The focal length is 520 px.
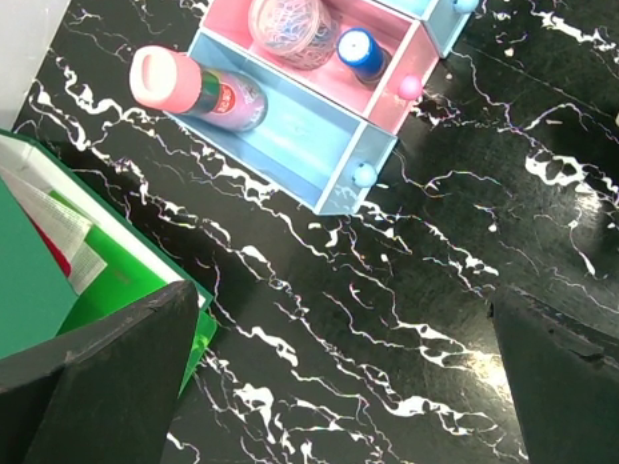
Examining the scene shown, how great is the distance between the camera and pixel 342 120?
0.436 m

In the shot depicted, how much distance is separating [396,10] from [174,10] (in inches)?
10.43

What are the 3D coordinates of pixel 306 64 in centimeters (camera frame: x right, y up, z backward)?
(-0.2, 14.1, -43.9)

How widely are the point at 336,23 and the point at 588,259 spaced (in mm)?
275

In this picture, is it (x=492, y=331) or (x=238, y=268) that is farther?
(x=238, y=268)

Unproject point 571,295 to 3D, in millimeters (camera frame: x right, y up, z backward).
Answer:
(193, -47, -368)

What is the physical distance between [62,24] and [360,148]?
405 mm

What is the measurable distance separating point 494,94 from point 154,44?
338 millimetres

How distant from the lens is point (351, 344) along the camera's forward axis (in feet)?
1.436

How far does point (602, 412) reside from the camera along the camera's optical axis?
0.270 ft

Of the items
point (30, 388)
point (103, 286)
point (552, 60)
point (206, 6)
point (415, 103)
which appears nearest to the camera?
point (30, 388)

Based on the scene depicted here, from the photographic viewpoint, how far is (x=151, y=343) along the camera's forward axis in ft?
0.393

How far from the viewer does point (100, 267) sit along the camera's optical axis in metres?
0.535

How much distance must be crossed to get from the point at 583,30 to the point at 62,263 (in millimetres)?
428

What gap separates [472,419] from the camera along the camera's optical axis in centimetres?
39.6

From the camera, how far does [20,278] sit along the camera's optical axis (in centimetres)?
42.3

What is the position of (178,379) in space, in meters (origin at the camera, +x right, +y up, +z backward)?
(-0.034, -0.038, -0.138)

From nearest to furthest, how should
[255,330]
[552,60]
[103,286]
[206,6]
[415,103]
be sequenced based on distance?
[552,60] → [415,103] → [255,330] → [206,6] → [103,286]

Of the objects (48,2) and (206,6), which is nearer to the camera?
(206,6)

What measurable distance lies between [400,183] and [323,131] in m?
0.082

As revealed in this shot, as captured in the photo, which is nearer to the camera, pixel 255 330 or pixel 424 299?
pixel 424 299

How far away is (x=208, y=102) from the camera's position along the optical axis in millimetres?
399

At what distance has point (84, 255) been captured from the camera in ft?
1.757
